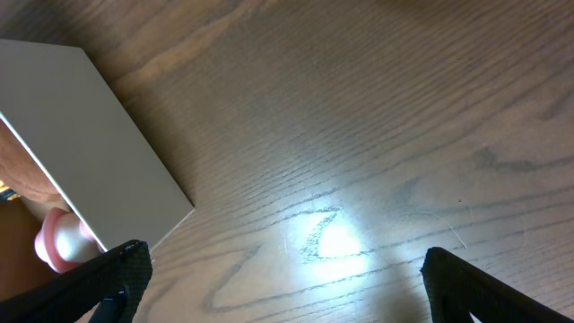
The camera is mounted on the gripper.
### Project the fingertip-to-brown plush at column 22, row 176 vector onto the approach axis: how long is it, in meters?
That'd be 0.12 metres.

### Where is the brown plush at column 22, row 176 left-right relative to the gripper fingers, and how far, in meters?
0.20 metres to the left, approximately.

